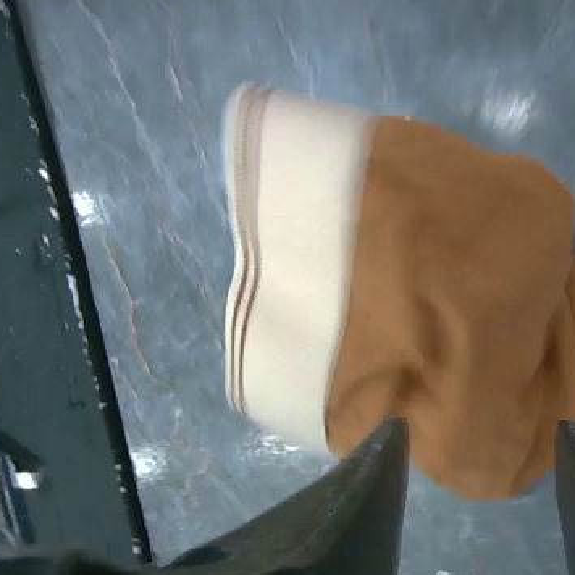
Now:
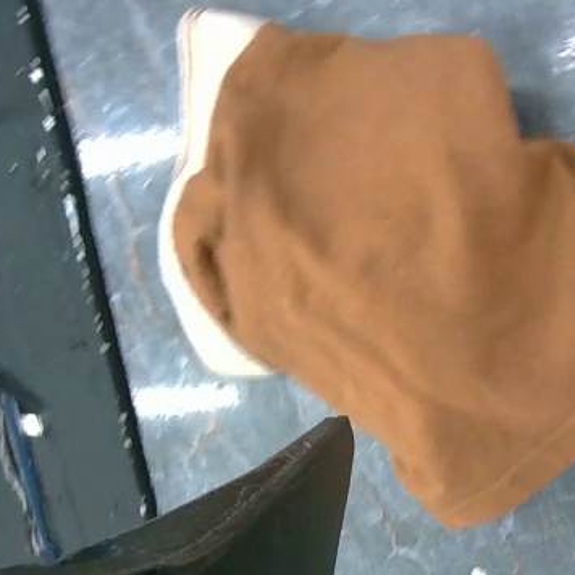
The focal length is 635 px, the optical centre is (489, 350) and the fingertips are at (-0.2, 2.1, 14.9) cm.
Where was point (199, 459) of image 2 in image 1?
[191, 499]
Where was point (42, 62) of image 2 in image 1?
[46, 162]
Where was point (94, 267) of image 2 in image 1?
[94, 334]
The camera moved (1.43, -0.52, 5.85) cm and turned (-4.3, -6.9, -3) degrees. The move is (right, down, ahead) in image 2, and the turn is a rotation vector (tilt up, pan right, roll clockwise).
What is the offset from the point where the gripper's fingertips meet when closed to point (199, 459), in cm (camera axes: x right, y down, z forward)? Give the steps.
Match in image 1: (191, 499)
Lens distortion: small
With the camera's turn undone = (191, 499) rotated by (4.3, 6.9, 3) degrees = (277, 431)
Disparity in x = 277 - 199 = 78 px
Pixels from centre = 277 - 489 = -212 px
Depth = (focal length · move right - pixels from centre · move ahead) / disparity = (635 · 1.43 - (-212) · 5.85) / 78 = (908.05 - (-1240.2)) / 78 = 2148.25 / 78 = 27.5 cm
Right of the camera = (x - centre x) · depth / focal length = (199 - 489) · 27.5 / 635 = -12.6 cm
Down from the camera = (y - centre y) · depth / focal length = (459 - 350) · 27.5 / 635 = 4.7 cm
From the fingertips = (right, down, depth) - fingertips = (-12.6, 4.7, 27.5) - (-0.2, 2.1, 14.9) = (-12.4, 2.6, 12.6) cm
Is that point where the fingertips would close? no
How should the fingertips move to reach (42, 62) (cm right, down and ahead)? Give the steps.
Match in image 1: (46, 162)
Lens distortion: small
With the camera's turn undone = (46, 162) rotated by (4.3, 6.9, 3) degrees = (153, 104)
Disparity in x = 153 - 42 = 111 px
Pixels from centre = 153 - 489 = -336 px
Depth = (focal length · move right - pixels from centre · move ahead) / disparity = (635 · 1.43 - (-336) · 5.85) / 111 = (908.05 - (-1965.6)) / 111 = 2873.65 / 111 = 25.9 cm
Right of the camera ≈ -18.5 cm
Down from the camera ≈ -11.9 cm
From the fingertips = (right, down, depth) - fingertips = (-18.5, -11.9, 25.9) - (-0.2, 2.1, 14.9) = (-18.3, -14.0, 11.0) cm
Is that point where the fingertips would close? no
